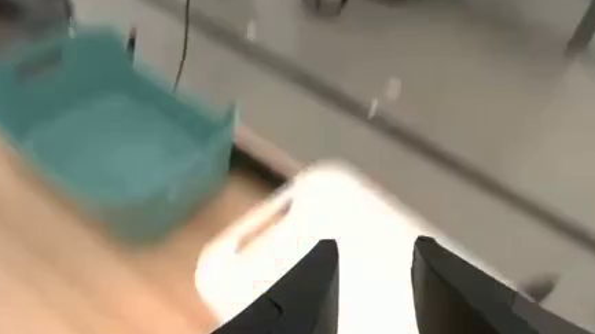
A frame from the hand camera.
the teal bin @ x=128, y=146 left-right relation to gripper = Left.
end effector advance needed to reach the teal bin @ x=128, y=146 = 31.7 cm.
